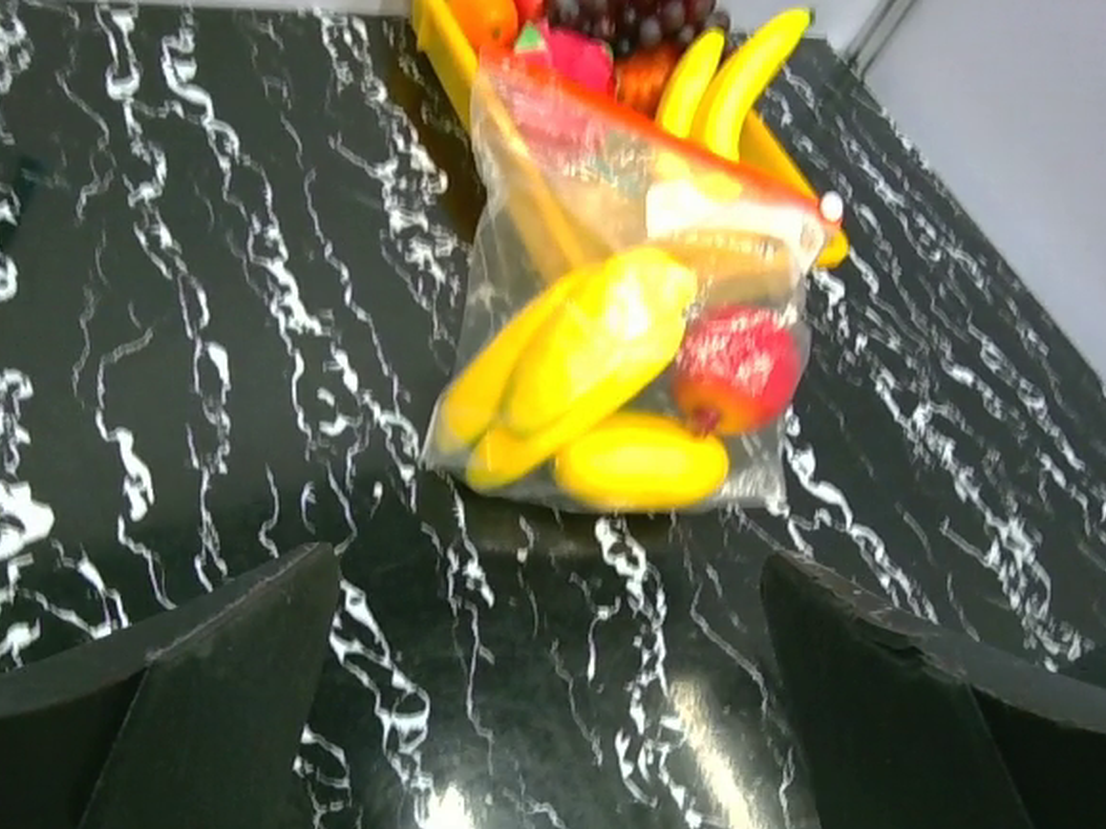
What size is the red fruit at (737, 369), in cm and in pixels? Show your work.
Actual span: about 7.4 cm
Edge pixels: (737, 306), (737, 434)
Apparent span = 434 - 306 = 128 px
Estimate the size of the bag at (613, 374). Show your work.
Actual span: about 23.3 cm
Edge pixels: (589, 511), (658, 128)
Apparent span = sqrt((658 - 589)^2 + (511 - 128)^2) = 389 px
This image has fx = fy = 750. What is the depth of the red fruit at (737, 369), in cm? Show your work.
Distance from the camera = focal length * actual span / apparent span = 750 * 7.4 / 128 = 43.4 cm
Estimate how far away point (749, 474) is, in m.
0.478
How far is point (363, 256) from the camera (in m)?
0.505
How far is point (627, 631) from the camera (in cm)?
43.2
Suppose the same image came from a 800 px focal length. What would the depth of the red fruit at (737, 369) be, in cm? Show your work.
Distance from the camera = focal length * actual span / apparent span = 800 * 7.4 / 128 = 46.2 cm
